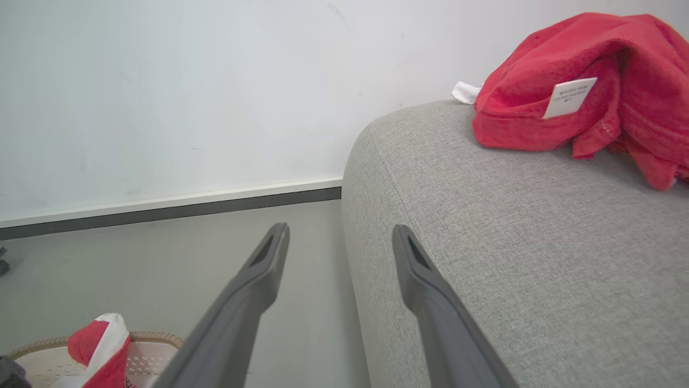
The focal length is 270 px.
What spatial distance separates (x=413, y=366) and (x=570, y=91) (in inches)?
8.39

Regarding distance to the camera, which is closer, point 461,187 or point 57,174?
point 461,187

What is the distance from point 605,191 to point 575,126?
0.052m

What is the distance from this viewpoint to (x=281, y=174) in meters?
0.690

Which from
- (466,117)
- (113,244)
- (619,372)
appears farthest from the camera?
(113,244)

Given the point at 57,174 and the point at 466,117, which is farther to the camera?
the point at 57,174

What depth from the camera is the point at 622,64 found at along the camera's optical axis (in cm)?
15.8

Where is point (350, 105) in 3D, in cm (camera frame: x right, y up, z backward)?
(1.5, 24.6, -59.3)

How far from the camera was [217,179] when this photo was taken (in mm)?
675

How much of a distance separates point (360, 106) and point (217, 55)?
30.5 centimetres

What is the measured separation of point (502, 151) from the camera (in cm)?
23.0

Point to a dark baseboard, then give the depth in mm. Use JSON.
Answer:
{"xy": [162, 212], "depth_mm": 713}

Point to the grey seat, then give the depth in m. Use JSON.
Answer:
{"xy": [511, 242], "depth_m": 0.169}

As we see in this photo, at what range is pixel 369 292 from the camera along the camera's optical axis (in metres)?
0.246

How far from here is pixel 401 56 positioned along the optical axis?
53.8 centimetres

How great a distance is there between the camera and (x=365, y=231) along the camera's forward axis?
0.274m

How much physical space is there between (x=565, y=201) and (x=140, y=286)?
2.408 feet

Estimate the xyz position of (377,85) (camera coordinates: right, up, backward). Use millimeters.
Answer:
(73, 282, -572)

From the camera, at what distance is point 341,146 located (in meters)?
0.658
